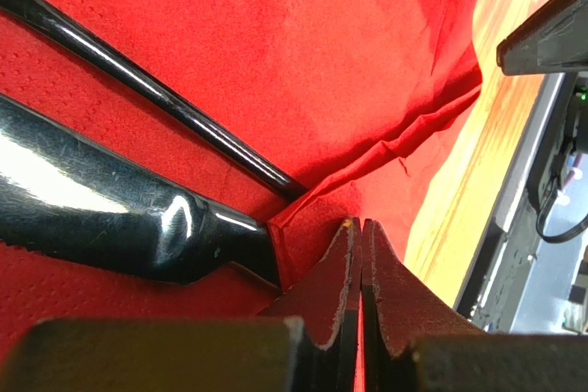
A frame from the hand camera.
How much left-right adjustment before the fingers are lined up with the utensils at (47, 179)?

2 inches to the left

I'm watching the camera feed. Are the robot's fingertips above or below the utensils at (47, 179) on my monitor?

below

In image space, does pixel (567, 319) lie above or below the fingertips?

below

